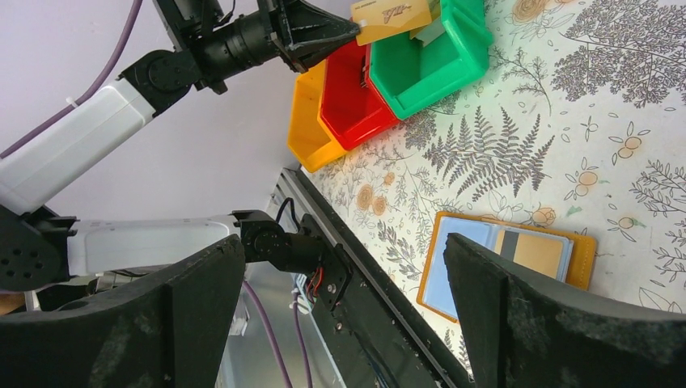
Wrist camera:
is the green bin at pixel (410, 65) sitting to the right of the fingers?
yes
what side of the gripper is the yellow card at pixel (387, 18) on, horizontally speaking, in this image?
right
